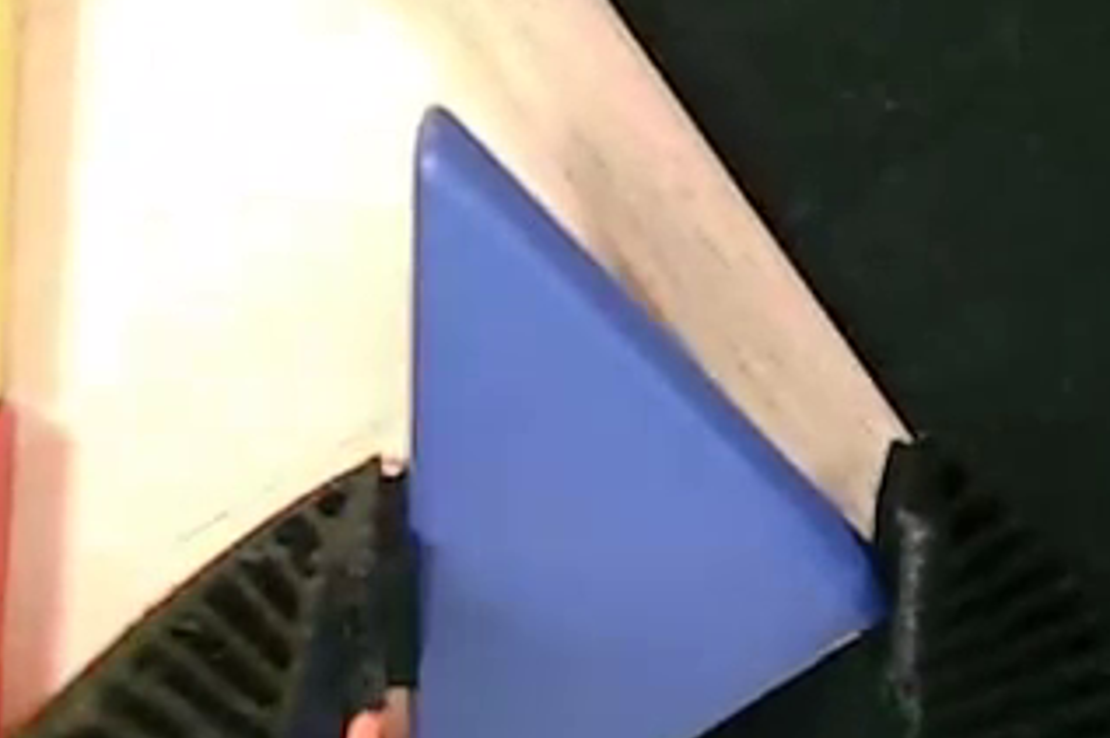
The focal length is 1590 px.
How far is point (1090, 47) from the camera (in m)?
0.136
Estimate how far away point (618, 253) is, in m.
0.138
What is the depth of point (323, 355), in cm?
14.1
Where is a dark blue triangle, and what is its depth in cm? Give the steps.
Location: (593, 529)
Edge pixels: (407, 510), (838, 510)
Size in the image = 838 - 407 = 431 px
Actual size: about 3.5 cm
Depth = focal length * actual size / size in the image = 1590 * 3.5 / 431 = 12.9 cm
